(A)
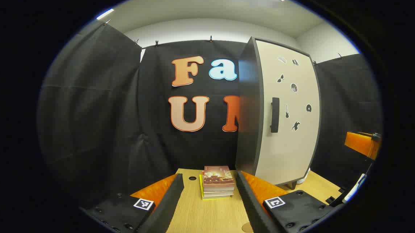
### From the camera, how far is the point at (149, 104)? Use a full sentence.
The distance from the camera to the point at (149, 104) is 91.2 cm.

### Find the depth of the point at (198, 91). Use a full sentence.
In this image, the depth of the point at (198, 91) is roughly 93.3 cm.

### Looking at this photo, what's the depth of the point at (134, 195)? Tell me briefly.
The depth of the point at (134, 195) is 7.0 cm.

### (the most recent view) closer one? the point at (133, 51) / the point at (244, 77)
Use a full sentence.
Between the point at (133, 51) and the point at (244, 77), the one that comes first in depth is the point at (244, 77).

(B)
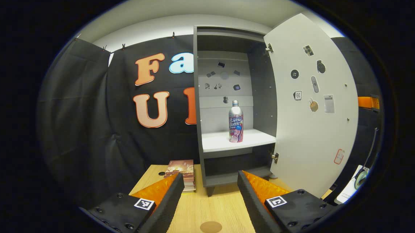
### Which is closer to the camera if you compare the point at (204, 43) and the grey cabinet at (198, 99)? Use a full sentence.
Between the point at (204, 43) and the grey cabinet at (198, 99), the one more in the foreground is the grey cabinet at (198, 99).

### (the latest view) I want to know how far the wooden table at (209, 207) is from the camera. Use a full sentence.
Relative to the camera, the wooden table at (209, 207) sits at a depth of 40.2 cm.

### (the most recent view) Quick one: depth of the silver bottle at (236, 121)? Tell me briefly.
The depth of the silver bottle at (236, 121) is 48.3 cm.

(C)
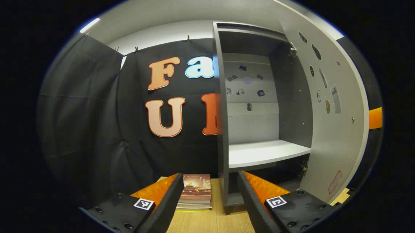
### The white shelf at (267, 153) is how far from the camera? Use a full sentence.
The white shelf at (267, 153) appears at a camera distance of 38.0 cm.

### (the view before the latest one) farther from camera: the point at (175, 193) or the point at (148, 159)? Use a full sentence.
Depth comparison of the point at (175, 193) and the point at (148, 159): the farther is the point at (148, 159).

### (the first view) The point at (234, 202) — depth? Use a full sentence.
Relative to the camera, the point at (234, 202) sits at a depth of 46.2 cm.

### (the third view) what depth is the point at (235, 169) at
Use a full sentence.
The point at (235, 169) has a depth from the camera of 58.3 cm.

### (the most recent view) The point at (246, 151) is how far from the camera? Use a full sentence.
Looking through the camera, the point at (246, 151) is about 44.4 cm away.

